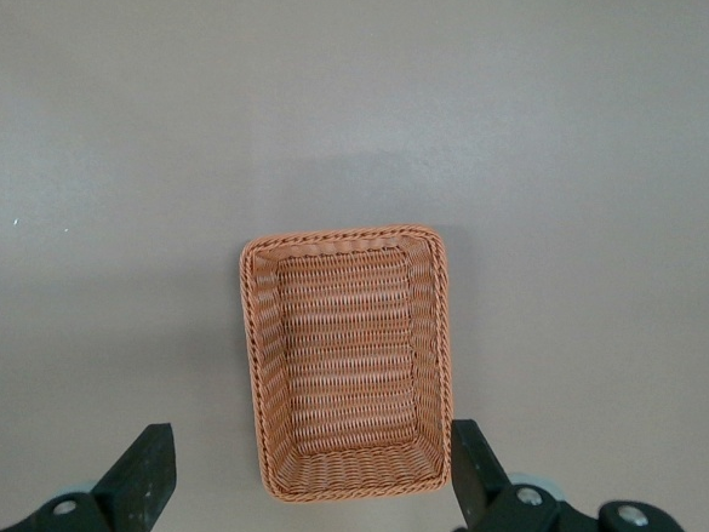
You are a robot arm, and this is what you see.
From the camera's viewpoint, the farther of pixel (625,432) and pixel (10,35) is pixel (625,432).
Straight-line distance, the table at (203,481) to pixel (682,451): sixty-seven centimetres.
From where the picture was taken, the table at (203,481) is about sixty-four centimetres away.
